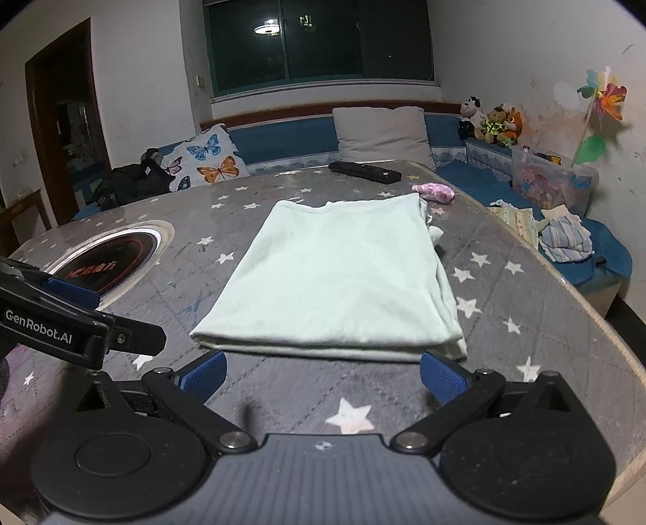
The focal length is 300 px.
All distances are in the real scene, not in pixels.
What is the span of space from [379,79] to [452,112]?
2.545ft

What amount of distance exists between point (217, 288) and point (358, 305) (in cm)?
14.8

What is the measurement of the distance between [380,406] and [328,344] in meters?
0.051

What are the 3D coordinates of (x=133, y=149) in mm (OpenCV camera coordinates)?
(-1485, -1014, 1838)

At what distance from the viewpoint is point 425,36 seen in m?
2.092

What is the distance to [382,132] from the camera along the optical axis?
5.549ft

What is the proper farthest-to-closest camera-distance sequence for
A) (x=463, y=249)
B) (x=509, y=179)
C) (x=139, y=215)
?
(x=509, y=179) > (x=139, y=215) > (x=463, y=249)

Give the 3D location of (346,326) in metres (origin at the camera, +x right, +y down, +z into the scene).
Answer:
(0.015, 0.030, 0.188)

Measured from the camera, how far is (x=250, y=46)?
2107 mm

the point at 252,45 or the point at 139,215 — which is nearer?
the point at 139,215

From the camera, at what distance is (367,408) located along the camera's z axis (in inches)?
6.24

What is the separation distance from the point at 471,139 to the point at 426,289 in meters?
2.052

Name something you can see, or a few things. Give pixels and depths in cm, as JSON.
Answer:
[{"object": "grey star-patterned bench", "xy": [537, 335], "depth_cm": 18.3}, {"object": "pale mint-green folded cloth garment", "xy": [335, 278], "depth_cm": 23.5}, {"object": "black remote control", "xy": [365, 171], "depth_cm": 53.0}]

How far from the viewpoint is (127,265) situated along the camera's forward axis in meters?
0.352

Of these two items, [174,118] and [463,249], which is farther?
[174,118]

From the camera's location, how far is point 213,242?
0.365m

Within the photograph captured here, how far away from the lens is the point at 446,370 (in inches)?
4.07

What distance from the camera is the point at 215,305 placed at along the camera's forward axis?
23.6 cm
